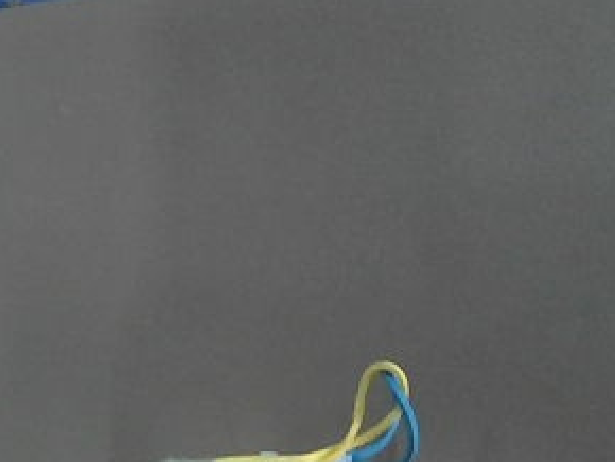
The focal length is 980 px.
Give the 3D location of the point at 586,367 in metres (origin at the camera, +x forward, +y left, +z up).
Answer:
(0.266, -0.072, -0.035)

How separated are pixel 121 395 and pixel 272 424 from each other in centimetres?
4.8

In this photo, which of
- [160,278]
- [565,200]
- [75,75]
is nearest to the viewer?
[565,200]

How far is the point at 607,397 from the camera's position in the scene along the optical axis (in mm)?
263

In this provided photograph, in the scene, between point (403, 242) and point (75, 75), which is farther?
point (75, 75)

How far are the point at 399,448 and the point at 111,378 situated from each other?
8.9 cm

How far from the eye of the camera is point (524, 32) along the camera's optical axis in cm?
28.4

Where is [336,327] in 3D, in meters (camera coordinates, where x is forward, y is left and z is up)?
(0.283, -0.008, -0.028)

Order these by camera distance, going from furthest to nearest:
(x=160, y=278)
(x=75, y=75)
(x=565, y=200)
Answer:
(x=75, y=75), (x=160, y=278), (x=565, y=200)

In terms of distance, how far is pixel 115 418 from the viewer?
29.4 cm

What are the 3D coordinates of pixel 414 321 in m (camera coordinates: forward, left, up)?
(0.278, -0.029, -0.025)

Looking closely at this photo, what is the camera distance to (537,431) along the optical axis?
26.6 centimetres

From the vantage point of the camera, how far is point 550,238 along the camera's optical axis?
273 millimetres

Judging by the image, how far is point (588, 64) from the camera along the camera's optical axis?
0.914 ft

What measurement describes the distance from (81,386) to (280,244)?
77 millimetres

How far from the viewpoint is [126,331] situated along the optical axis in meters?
0.298

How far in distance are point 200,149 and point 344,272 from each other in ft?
0.197

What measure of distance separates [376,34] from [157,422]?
5.22 inches

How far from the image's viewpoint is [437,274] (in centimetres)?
27.9

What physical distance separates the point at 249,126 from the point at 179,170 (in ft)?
0.085

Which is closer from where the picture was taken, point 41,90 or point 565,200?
point 565,200

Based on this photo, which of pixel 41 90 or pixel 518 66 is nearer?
pixel 518 66

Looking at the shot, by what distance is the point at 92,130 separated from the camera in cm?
31.4
